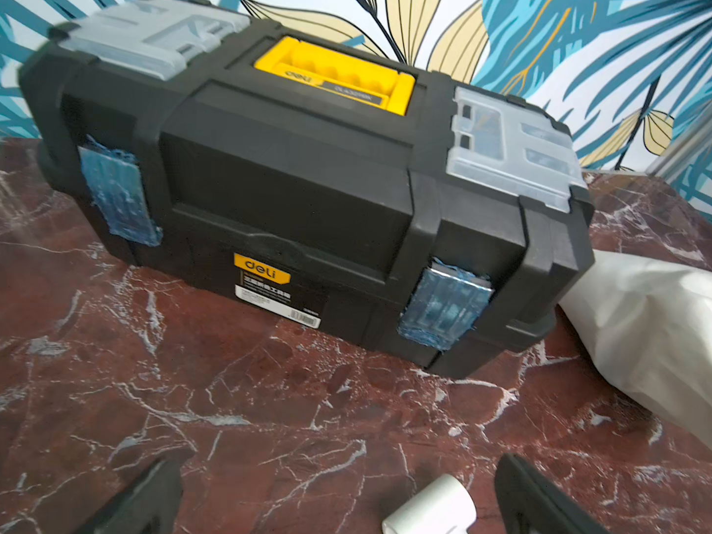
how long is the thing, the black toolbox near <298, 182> 14.9 inches
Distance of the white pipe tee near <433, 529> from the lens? 8.8 inches
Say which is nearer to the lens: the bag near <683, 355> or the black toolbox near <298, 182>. the black toolbox
